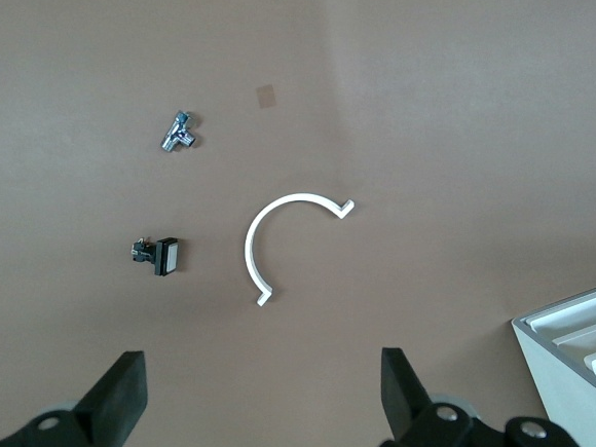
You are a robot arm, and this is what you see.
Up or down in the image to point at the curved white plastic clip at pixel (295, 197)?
up

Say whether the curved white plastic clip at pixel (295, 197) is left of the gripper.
Nope

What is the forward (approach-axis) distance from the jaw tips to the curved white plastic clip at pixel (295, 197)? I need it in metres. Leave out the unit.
0.398

